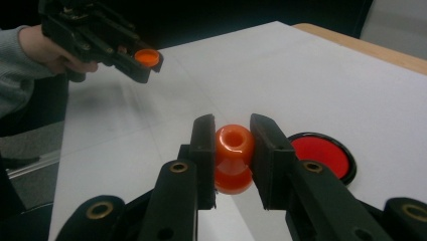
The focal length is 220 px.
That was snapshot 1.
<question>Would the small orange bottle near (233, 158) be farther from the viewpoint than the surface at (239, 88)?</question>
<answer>no</answer>
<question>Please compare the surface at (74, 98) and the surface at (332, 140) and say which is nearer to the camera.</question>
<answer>the surface at (332, 140)</answer>
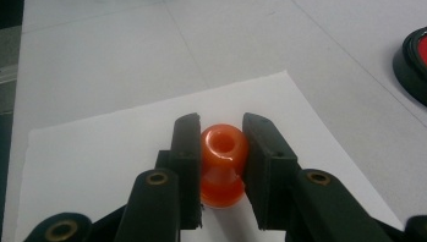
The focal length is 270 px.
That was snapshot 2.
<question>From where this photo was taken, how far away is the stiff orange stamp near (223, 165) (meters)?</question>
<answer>0.089 m</answer>
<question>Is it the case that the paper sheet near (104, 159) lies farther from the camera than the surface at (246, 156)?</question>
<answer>yes</answer>
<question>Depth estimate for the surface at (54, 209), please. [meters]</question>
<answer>0.111 m</answer>
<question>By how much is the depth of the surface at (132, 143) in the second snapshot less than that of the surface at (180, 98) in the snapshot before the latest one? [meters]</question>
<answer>0.195 m</answer>
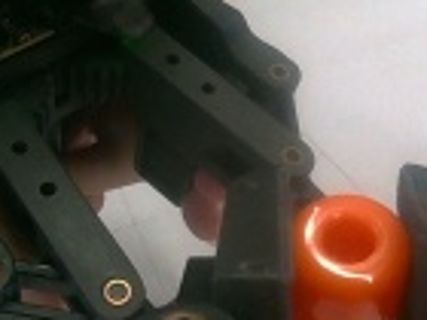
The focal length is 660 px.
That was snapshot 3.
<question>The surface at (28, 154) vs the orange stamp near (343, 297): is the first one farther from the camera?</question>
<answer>yes</answer>
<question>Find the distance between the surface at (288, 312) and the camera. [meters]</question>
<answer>0.072 m</answer>
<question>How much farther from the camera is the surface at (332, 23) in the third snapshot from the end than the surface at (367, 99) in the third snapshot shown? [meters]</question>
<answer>0.754 m</answer>
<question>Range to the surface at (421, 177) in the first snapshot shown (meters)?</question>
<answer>0.195 m</answer>
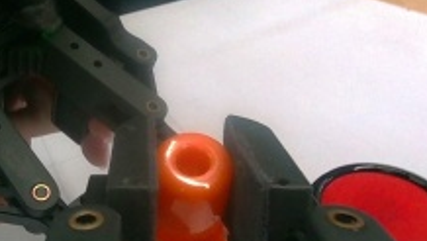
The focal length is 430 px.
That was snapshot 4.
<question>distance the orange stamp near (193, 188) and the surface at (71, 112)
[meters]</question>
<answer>0.080 m</answer>
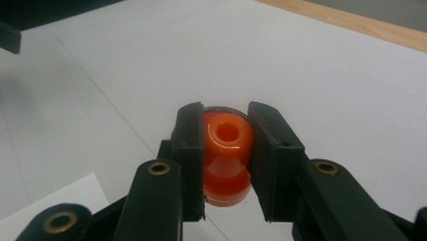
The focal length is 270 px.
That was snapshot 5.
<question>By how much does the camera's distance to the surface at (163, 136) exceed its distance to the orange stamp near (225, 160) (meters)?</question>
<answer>0.138 m</answer>
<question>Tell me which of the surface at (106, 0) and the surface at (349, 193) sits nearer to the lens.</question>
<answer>the surface at (349, 193)</answer>
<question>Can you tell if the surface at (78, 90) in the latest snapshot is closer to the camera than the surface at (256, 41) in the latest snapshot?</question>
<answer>yes</answer>
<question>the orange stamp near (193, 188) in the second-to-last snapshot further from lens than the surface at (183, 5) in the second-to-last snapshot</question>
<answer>no</answer>
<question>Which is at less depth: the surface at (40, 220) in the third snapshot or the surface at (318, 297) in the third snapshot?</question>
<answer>the surface at (318, 297) in the third snapshot</answer>
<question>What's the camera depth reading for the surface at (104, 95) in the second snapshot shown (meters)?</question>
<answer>0.150 m</answer>
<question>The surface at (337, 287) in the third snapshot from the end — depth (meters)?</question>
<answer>0.089 m</answer>
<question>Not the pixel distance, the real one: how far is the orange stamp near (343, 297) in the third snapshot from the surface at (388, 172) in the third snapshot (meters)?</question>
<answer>0.206 m</answer>
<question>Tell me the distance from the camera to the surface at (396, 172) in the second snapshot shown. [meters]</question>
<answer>0.123 m</answer>
